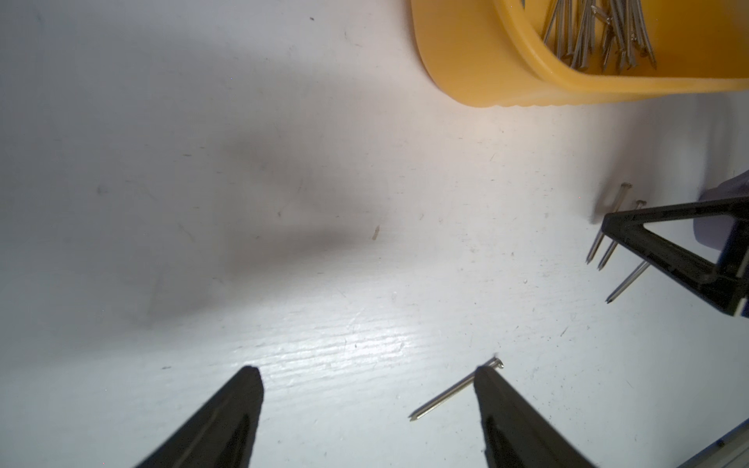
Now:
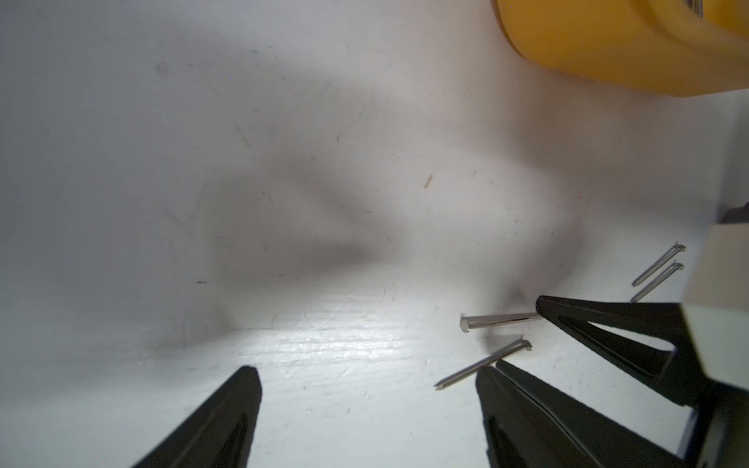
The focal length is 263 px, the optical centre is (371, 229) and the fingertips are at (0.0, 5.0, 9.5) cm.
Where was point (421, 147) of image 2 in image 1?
[364, 204]
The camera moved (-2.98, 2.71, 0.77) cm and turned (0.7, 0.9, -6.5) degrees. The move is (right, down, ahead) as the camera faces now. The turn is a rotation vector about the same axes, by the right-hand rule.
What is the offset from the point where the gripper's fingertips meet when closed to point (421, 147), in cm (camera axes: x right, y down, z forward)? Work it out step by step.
Match in image 1: (364, 204)
Lens distortion: small
Without the rotation = (364, 204) rotated by (-0.7, -0.9, 6.5) degrees = (363, 206)
Disparity in y = 206 − 147 = 59 px
Pixels from centre = 206 − 229 = -23 px
Depth = (focal length × move down − pixels from centre × move ahead) / disparity = (263 × 2.71 − (-23) × 0.77) / 59 = (712.73 − (-17.71)) / 59 = 730.44 / 59 = 12.4 cm
Right of the camera ≈ 2.4 cm
Down from the camera ≈ -3.6 cm
Offset = (right, down, depth) − fingertips = (2.4, -3.6, 12.4) − (0.0, 5.0, 9.5) = (2.4, -8.6, 2.9) cm
Between the fingers? no
